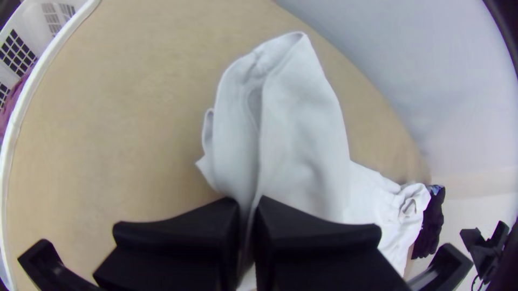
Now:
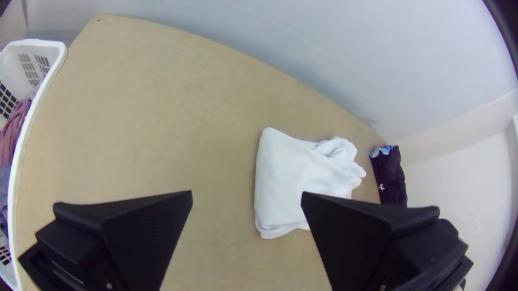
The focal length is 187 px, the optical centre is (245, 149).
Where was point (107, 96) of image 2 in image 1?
[153, 66]
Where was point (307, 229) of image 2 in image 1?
hidden
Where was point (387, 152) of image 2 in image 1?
[436, 192]
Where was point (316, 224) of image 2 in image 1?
on the gripper
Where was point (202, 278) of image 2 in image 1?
out of view
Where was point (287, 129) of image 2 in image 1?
[373, 157]
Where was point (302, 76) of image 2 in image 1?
[385, 94]
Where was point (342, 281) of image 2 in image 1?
on the gripper
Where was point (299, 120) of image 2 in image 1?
[382, 148]
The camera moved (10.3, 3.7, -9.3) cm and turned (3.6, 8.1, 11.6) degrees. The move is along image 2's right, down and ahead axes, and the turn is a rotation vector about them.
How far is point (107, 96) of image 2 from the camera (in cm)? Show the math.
Same point in image 1: (153, 66)
Lens distortion: too large to triangulate
Depth by eye ≈ 24.9 cm
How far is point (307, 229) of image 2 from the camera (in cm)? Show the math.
Same point in image 1: hidden, so can't triangulate
Depth by eye ≈ 36.3 cm
